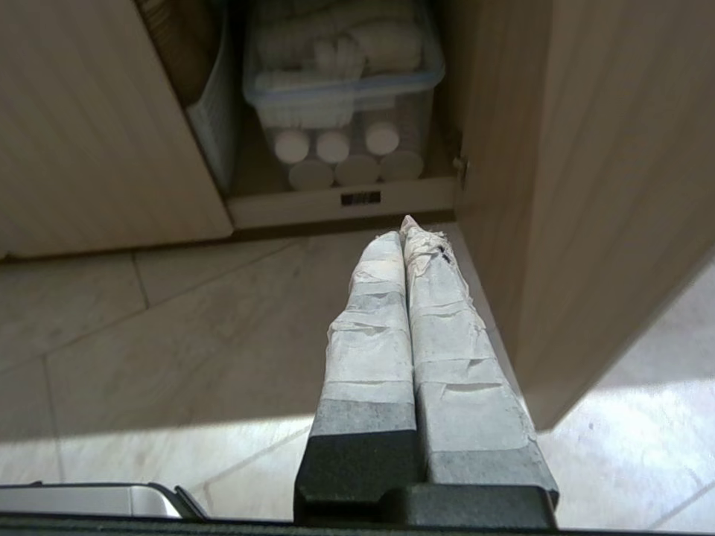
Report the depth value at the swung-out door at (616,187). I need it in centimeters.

It's roughly 36.4 cm from the lens.

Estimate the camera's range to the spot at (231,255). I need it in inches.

Roughly 35.7 in from the viewpoint.

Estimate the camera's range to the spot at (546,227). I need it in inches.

That's 19.7 in.

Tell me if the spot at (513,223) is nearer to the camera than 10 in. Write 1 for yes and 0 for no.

0

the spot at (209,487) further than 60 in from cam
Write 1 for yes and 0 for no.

0

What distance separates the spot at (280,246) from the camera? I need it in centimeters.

Roughly 91.1 cm from the viewpoint.

